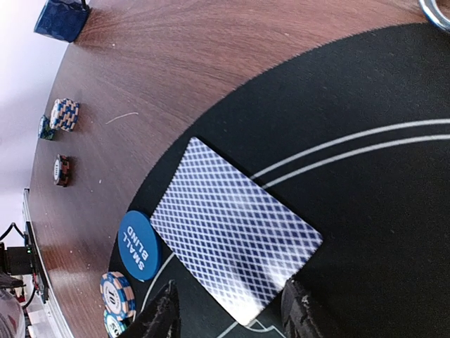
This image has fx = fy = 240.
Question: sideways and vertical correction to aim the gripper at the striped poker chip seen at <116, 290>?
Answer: 8.7 cm to the left and 6.0 cm down, roughly.

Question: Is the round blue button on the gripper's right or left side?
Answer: Left, as far as I can tell.

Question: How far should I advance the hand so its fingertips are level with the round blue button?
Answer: Estimated 4.9 cm.

